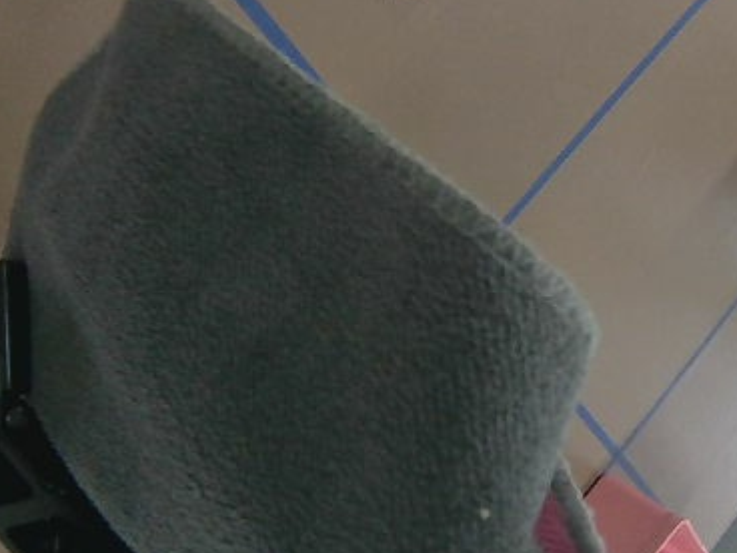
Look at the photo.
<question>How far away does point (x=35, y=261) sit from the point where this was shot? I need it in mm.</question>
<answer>219 millimeters</answer>
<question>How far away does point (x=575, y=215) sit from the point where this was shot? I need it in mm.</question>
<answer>776 millimeters</answer>
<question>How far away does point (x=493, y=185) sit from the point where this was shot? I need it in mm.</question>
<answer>700 millimeters</answer>
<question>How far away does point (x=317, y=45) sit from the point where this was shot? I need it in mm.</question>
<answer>556 millimeters</answer>
